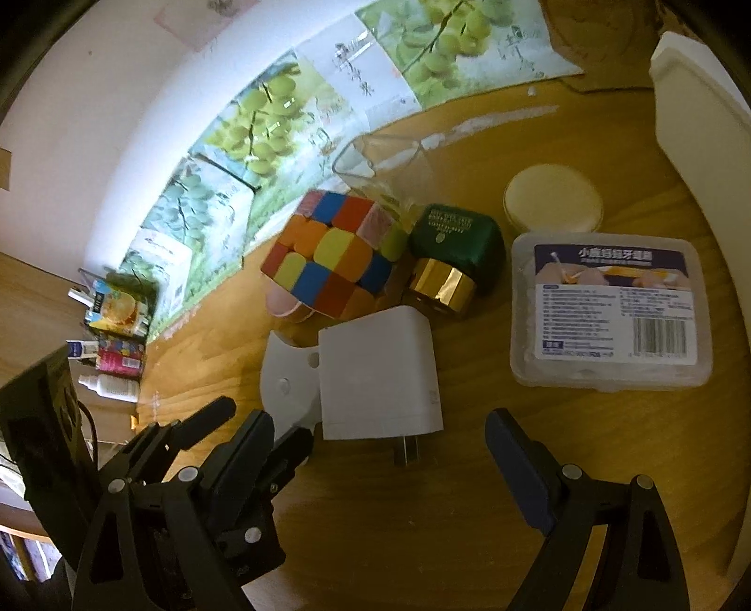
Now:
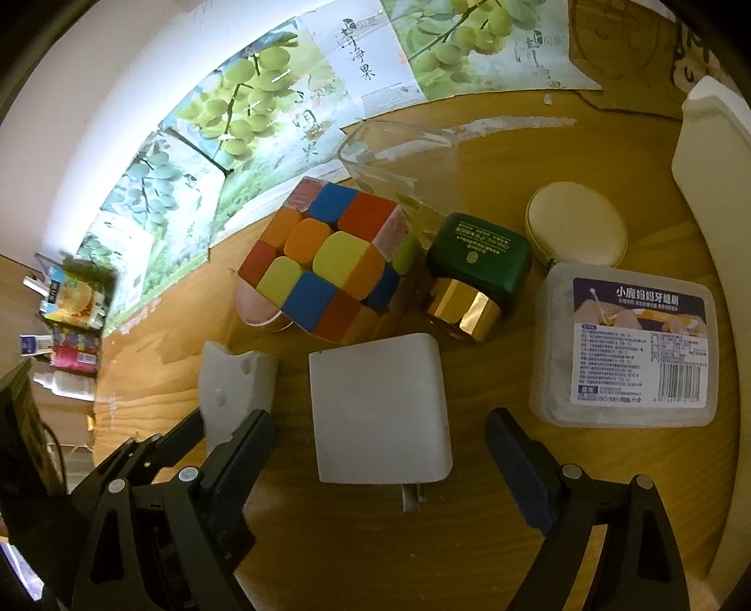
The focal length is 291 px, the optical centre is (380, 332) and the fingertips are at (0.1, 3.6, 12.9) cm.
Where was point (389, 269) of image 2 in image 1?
[378, 256]
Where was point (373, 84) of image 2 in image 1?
[374, 99]
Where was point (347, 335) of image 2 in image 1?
[345, 311]
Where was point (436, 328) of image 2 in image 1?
[423, 304]
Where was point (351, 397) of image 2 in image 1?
[350, 363]
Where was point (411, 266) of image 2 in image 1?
[402, 254]
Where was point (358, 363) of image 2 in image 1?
[356, 335]
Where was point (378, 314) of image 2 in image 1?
[374, 296]
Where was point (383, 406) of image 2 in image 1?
[375, 369]
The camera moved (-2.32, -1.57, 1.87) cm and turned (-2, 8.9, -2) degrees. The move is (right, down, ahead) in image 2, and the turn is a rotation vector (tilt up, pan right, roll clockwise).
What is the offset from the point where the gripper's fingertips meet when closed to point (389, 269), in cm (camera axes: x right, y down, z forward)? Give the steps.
In image 1: (378, 256)
Lens distortion: small
Without the rotation = (378, 256) rotated by (2, -8.9, 2) degrees = (335, 243)
Parallax in x = 335 − 389 = -54 px
Pixels from centre = 335 − 380 = -45 px
Depth = (focal length × move right − pixels from centre × move ahead) / parallax = (291 × (-2.32) − (-45) × 1.87) / (-54) = (-675.12 − (-84.15)) / (-54) = -590.97 / (-54) = 10.9 cm
Right of the camera = (x − centre x) × depth / focal length = (389 − 380) × 10.9 / 291 = 0.3 cm
Down from the camera = (y − centre y) × depth / focal length = (269 − 332) × 10.9 / 291 = -2.4 cm
From the fingertips = (right, down, depth) − fingertips = (0.3, -2.4, 10.9) − (0.1, 3.6, 12.9) = (0.2, -6.0, -2.0) cm
If I closed now, would that point be between the fingertips? no
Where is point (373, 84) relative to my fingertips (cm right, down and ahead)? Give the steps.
In image 1: (374, 99)
Lens distortion: too large to triangulate
Depth ≈ 18.1 cm
Right of the camera ≈ -0.5 cm
Down from the camera ≈ -21.2 cm
From the fingertips = (right, down, depth) − fingertips = (-0.5, -21.2, 18.1) − (0.1, 3.6, 12.9) = (-0.6, -24.8, 5.2) cm
If I closed now, would that point be between the fingertips? no
